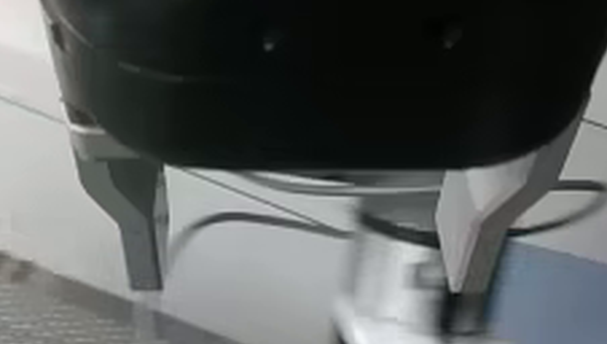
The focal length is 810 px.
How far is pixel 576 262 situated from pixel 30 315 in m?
0.911

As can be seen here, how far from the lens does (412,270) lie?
36.6 cm

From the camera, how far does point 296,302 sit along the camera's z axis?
129.4 cm

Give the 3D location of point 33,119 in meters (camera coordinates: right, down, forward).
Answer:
(-0.421, -0.082, 1.257)

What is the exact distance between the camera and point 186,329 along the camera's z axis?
872mm

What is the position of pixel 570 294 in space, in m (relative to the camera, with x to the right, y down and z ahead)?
(0.407, 0.188, 1.272)

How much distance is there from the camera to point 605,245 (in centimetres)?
147.9

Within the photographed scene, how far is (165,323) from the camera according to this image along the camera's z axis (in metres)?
0.860

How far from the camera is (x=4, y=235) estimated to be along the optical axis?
1.284 meters

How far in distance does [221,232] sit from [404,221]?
929 mm

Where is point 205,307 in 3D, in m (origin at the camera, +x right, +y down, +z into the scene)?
(-0.158, 0.219, 1.300)

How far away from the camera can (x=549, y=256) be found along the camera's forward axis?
134.4 centimetres

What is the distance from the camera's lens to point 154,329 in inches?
32.89

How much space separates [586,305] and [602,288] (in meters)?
0.057

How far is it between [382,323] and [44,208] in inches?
39.87

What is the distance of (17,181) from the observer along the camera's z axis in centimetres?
127.1
